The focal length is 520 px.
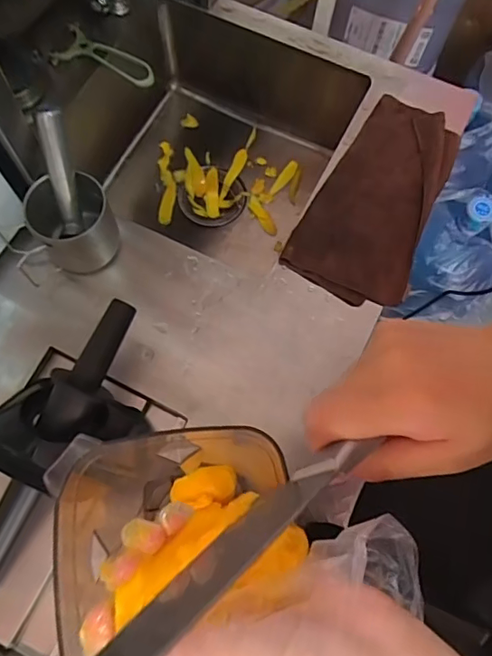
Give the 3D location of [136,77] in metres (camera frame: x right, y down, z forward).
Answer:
(-0.162, -0.368, 0.754)

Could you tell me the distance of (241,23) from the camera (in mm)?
755

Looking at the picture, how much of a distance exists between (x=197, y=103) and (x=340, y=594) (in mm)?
874

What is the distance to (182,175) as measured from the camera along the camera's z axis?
872 mm

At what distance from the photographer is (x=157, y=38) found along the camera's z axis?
0.81 metres

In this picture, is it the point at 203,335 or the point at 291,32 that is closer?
the point at 203,335

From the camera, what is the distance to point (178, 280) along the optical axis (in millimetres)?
609

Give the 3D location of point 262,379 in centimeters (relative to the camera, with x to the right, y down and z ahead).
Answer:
(1.9, 5.8, 58.4)

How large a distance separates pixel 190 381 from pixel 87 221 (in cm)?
23.7

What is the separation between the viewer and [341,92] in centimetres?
77.0

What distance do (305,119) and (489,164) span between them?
1.857 feet

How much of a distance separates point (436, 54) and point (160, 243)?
3.069 feet

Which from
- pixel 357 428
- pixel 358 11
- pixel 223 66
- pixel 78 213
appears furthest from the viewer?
pixel 358 11

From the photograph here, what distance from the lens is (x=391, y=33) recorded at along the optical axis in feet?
3.78

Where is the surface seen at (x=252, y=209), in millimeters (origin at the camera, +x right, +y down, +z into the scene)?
(11, -195, 847)

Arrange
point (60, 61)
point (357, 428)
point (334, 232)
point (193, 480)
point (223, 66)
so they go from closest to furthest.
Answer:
point (357, 428) < point (193, 480) < point (334, 232) < point (60, 61) < point (223, 66)

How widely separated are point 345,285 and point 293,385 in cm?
13.7

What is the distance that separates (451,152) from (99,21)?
536 mm

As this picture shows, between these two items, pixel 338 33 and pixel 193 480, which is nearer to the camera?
pixel 193 480

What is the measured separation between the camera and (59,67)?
0.71 m

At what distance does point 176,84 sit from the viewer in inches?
35.59

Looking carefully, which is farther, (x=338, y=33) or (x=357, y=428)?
(x=338, y=33)

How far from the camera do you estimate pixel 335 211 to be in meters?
0.64
